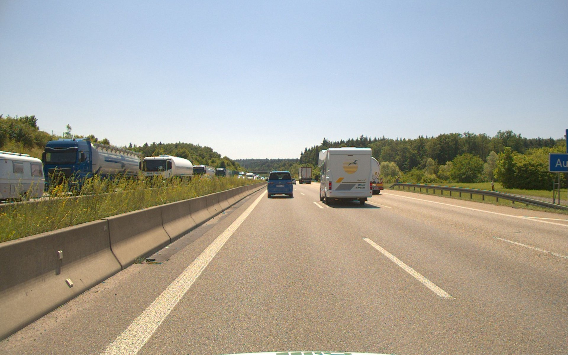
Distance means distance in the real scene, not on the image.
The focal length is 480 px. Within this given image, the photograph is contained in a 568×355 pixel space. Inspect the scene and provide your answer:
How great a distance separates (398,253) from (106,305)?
5861 mm

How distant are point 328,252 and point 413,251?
1781 millimetres

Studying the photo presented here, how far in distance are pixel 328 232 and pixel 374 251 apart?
345 cm

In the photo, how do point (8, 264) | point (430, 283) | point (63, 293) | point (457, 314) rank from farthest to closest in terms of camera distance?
point (430, 283), point (63, 293), point (457, 314), point (8, 264)

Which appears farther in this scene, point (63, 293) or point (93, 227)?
point (93, 227)

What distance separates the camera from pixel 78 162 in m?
33.5

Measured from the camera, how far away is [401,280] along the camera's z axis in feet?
23.1

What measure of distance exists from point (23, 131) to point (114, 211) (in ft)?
192

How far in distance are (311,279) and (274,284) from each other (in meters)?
0.62

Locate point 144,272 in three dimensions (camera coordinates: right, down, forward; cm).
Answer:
(-230, 148, 761)

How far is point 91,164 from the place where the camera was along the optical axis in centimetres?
3533

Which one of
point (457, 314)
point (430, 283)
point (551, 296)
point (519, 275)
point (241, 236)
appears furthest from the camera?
point (241, 236)

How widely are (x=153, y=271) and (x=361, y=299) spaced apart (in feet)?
11.5

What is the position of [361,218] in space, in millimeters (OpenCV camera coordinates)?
(2691, 1524, 17542)

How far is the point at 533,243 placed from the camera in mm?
11067

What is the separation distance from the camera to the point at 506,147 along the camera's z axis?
5497cm

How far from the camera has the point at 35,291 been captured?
514 centimetres

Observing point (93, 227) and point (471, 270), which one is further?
point (471, 270)

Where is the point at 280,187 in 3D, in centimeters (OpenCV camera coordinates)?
(-61, 84, 3324)

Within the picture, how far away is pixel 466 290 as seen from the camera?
6.40 metres

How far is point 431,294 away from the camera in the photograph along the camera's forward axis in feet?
20.4

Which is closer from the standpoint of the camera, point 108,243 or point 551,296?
point 551,296

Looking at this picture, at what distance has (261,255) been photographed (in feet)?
30.2
